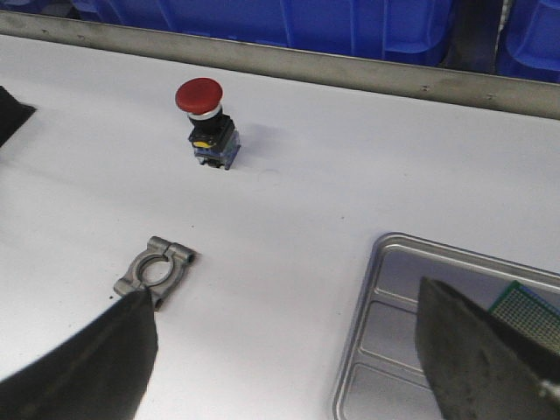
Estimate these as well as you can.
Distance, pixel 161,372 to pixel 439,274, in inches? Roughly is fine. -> 8
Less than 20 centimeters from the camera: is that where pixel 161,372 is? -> no
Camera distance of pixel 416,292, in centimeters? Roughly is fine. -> 30
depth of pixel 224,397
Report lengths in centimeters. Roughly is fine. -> 28
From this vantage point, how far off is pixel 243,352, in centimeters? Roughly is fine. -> 30
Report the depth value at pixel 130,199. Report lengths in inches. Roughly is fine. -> 15
